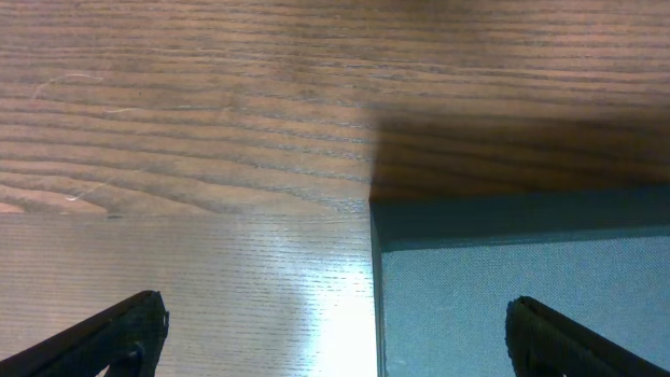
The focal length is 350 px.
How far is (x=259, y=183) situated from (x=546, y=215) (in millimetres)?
169

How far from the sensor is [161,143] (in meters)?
0.232

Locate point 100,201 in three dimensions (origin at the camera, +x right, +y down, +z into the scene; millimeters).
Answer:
(-163, 9, 242)

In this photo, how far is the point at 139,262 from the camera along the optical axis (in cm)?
24.9

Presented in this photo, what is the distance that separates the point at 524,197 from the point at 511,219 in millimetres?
53

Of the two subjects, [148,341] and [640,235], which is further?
[640,235]

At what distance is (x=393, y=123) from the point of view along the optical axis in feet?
0.728

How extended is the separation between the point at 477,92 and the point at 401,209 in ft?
0.288

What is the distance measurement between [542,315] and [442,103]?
16.2 centimetres

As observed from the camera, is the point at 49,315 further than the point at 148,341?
Yes

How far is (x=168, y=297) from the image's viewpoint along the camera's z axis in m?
0.254

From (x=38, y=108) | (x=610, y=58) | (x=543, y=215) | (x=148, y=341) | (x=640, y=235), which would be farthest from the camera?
(x=38, y=108)

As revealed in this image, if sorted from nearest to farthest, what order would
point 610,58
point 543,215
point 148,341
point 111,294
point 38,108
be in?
1. point 148,341
2. point 543,215
3. point 610,58
4. point 38,108
5. point 111,294

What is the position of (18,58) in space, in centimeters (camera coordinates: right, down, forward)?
(-20.4, -8.4, 22.6)

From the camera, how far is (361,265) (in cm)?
24.2

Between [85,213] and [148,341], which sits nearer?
[148,341]

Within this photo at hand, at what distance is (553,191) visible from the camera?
225 mm

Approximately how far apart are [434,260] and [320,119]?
0.382 ft

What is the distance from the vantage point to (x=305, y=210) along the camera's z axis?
0.775 ft

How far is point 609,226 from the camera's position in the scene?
0.151 metres

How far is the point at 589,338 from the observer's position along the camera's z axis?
0.068 m

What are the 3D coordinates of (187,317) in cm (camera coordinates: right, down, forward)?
(-10.8, 9.5, 25.6)

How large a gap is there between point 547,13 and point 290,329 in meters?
0.265
